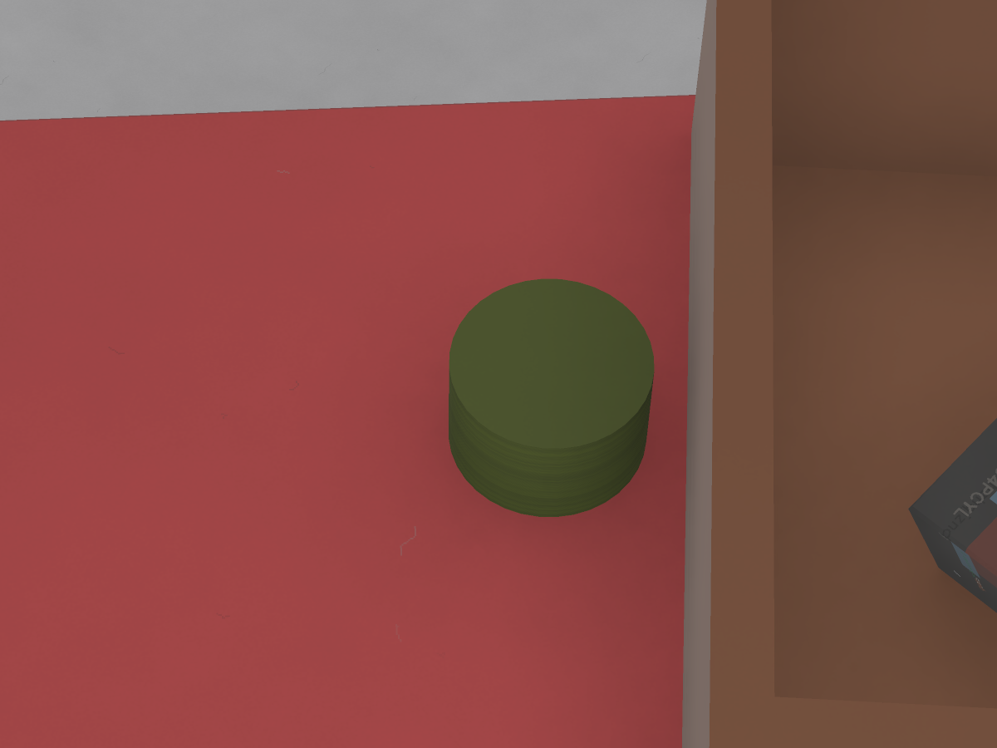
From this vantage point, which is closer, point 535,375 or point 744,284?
point 744,284

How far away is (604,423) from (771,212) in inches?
2.37

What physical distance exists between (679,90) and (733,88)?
0.661 m

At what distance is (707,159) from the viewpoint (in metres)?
0.613

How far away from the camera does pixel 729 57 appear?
23.69 inches

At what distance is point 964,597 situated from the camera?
0.614 meters

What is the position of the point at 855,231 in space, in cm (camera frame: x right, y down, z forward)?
(8.2, -3.3, 66.7)

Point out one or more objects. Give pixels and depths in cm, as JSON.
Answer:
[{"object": "cylinder", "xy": [549, 396], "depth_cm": 61.1}]

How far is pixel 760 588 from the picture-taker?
0.531 meters

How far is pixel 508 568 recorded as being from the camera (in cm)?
61.9

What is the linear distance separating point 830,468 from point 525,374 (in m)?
0.071

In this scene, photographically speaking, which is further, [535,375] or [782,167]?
[782,167]

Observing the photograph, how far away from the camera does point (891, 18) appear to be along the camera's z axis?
63.3 cm

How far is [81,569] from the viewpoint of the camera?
61.7 centimetres

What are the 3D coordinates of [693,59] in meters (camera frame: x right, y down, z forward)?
(0.083, -0.133, 1.238)

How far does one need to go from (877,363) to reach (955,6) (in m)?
0.080

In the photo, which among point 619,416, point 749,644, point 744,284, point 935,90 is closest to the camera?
point 749,644

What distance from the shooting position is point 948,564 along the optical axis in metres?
0.608
